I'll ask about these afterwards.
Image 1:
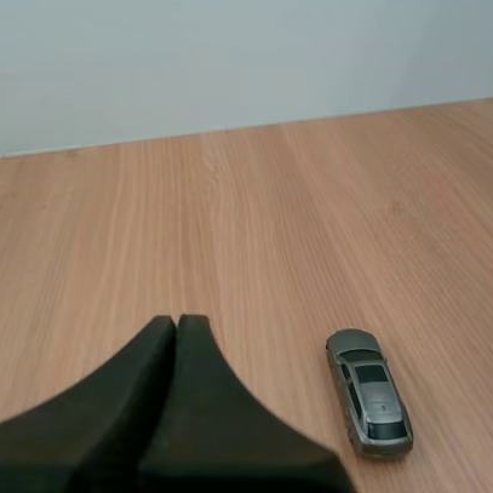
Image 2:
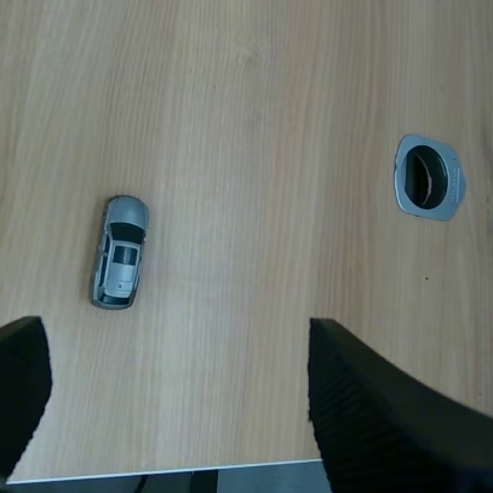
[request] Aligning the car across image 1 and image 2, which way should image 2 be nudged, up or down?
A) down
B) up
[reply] A)
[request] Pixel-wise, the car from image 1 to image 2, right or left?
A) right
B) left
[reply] B)
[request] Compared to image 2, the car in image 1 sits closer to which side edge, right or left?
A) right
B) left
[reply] A)
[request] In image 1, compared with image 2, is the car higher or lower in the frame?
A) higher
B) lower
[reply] B)
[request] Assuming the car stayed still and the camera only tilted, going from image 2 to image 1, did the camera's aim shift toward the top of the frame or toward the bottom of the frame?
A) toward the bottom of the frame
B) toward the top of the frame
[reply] B)
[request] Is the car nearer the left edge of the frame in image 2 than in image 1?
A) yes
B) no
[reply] A)
